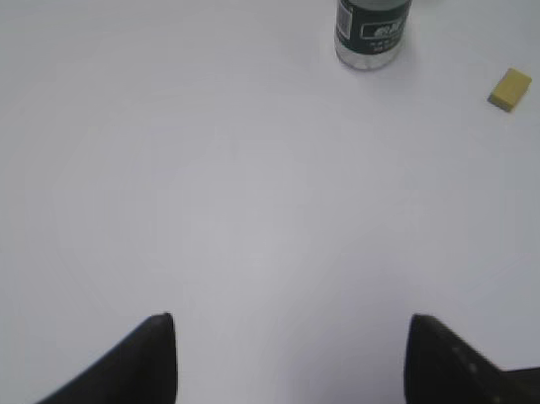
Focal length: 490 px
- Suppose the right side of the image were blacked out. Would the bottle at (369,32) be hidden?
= yes
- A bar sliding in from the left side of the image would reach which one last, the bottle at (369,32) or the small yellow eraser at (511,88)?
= the small yellow eraser
